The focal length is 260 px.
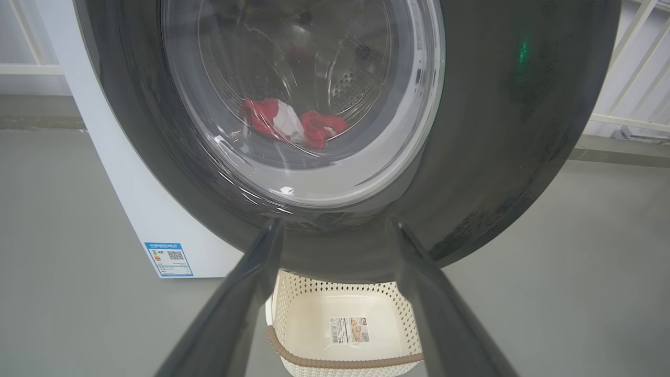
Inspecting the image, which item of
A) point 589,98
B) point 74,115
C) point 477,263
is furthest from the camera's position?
point 74,115

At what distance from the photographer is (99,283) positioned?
0.571 meters

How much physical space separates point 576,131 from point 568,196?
132.6 centimetres

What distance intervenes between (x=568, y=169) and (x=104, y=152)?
192.7 centimetres

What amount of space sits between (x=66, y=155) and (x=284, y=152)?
43.93 inches

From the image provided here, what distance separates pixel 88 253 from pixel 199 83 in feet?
1.944

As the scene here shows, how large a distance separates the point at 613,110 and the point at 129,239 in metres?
2.443

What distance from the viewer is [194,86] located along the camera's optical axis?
35.6cm

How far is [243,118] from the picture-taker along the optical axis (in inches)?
17.75

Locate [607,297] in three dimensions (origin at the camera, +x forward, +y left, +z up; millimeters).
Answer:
(698, -781, -269)

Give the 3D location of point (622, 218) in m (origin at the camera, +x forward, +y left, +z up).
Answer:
(1.045, -1.235, -0.062)

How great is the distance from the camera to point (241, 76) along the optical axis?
0.413m

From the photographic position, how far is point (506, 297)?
2.179ft

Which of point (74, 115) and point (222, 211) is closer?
point (222, 211)

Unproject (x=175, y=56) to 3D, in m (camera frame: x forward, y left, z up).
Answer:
(0.323, 0.208, 0.191)

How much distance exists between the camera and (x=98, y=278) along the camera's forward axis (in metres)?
0.579

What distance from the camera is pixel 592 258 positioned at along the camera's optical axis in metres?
0.823

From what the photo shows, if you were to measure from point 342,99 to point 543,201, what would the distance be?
3.574ft

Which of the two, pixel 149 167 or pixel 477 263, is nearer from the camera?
pixel 149 167

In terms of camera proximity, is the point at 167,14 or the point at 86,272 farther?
the point at 86,272

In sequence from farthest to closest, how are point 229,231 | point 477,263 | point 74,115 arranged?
1. point 74,115
2. point 477,263
3. point 229,231

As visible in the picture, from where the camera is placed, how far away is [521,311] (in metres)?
0.636

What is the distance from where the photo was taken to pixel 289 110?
46.4 cm
